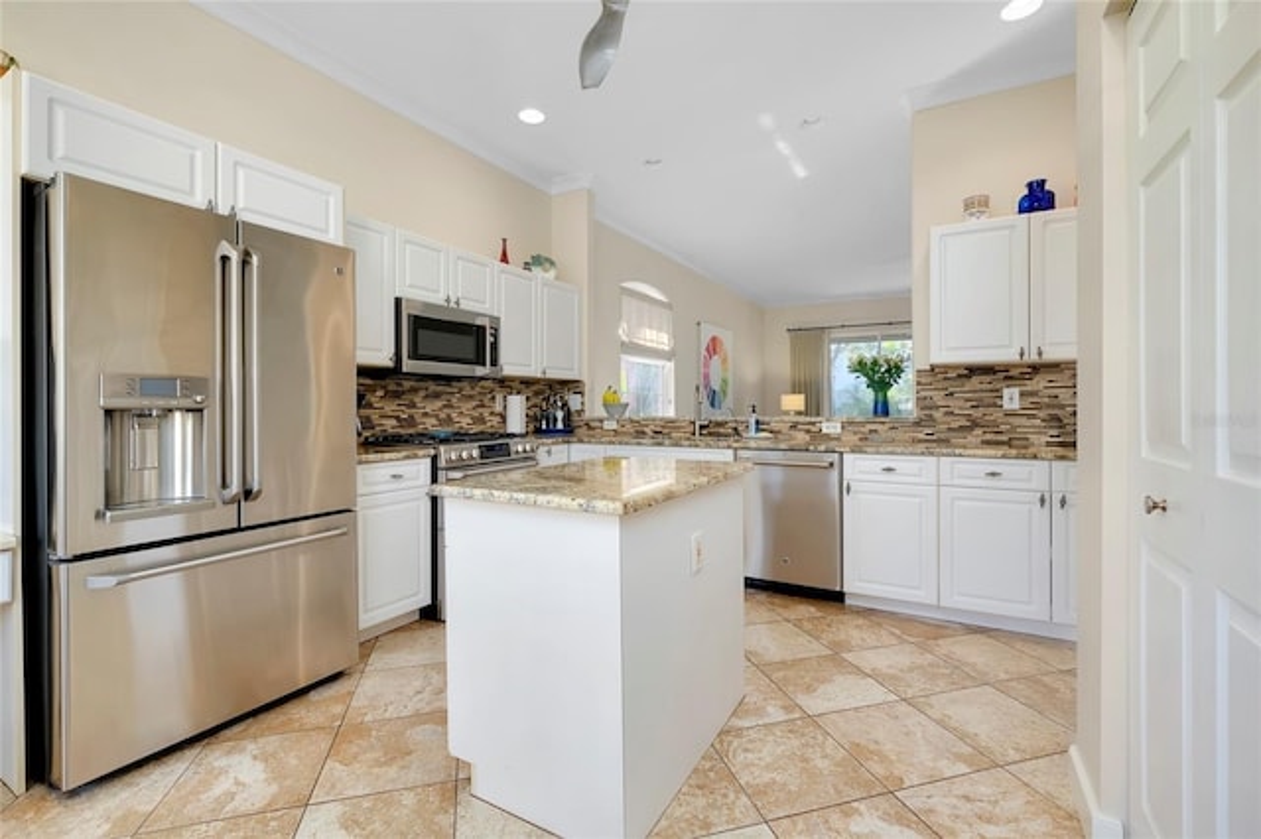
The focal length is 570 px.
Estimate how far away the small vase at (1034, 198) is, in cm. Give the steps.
Edge pixels: (1017, 202), (1055, 202)
Actual span: about 19.2 cm
Apparent span = 1055 - 1017 = 38 px
Distance from the camera = focal length * actual span / apparent span = 570 * 19.2 / 38 = 288.0 cm
